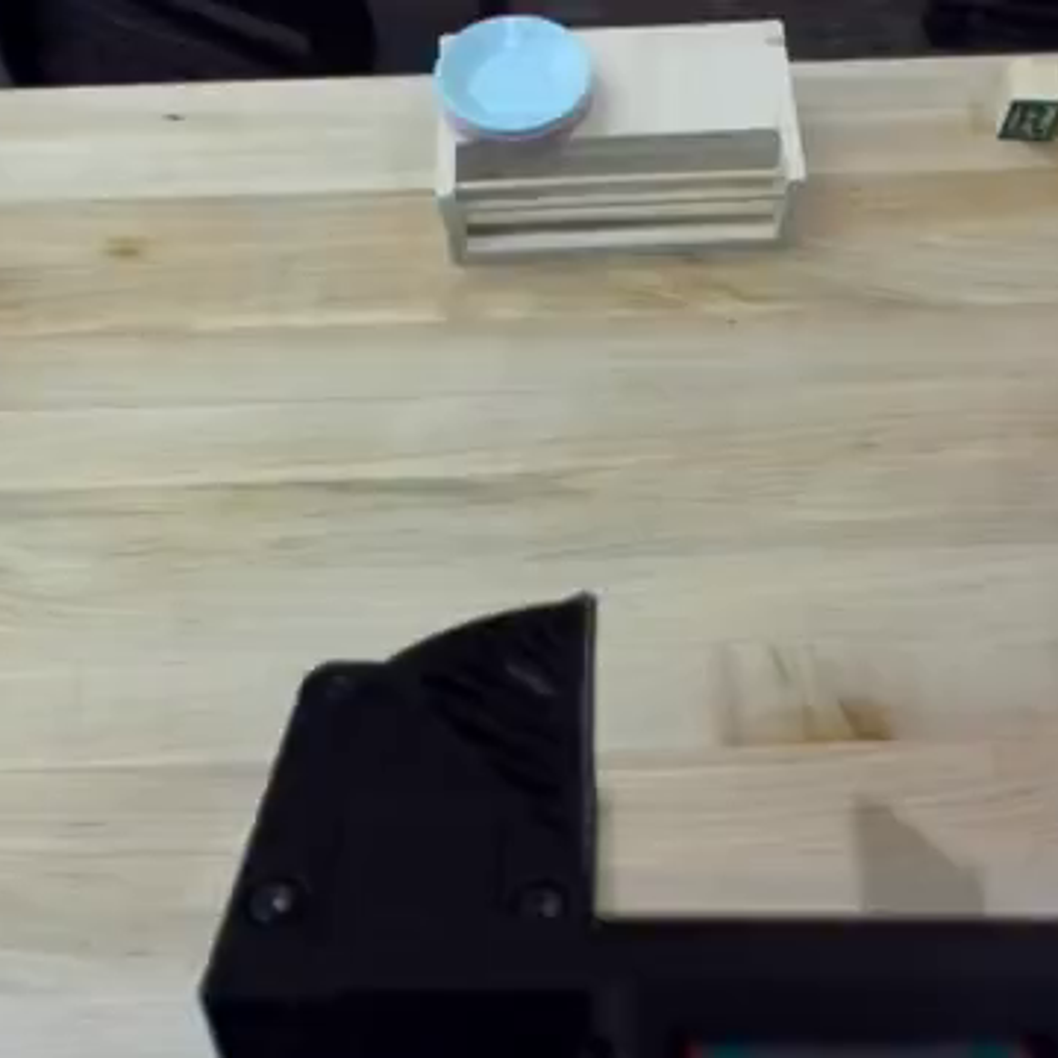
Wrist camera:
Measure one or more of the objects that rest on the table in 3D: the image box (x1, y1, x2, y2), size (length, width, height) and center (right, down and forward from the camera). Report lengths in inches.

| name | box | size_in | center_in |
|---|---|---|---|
| white wooden crate | [435, 21, 805, 262] | [7.2, 4.2, 2.2] | [1.8, -8.0, 22.6] |

